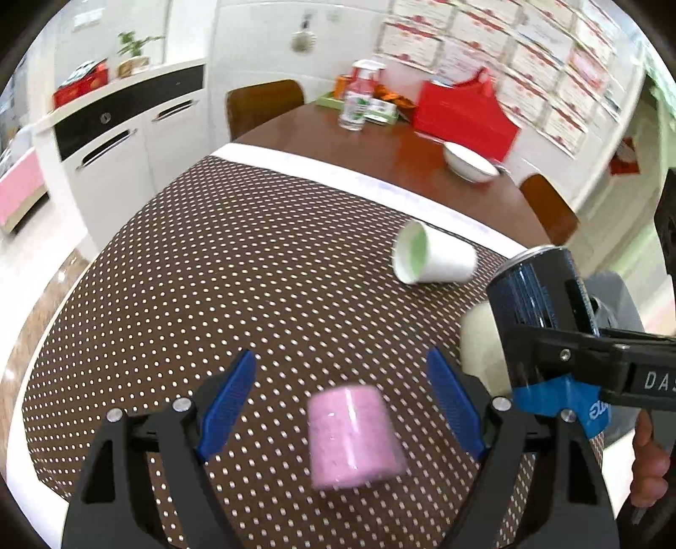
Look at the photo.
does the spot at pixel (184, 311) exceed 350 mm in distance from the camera No
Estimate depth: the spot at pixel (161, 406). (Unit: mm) Around 163 mm
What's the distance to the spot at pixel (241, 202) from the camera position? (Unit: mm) Around 338 mm
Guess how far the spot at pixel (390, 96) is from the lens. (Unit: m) Around 0.819 m
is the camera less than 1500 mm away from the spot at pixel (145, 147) Yes
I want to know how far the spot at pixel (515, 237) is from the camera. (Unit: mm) Around 473 mm
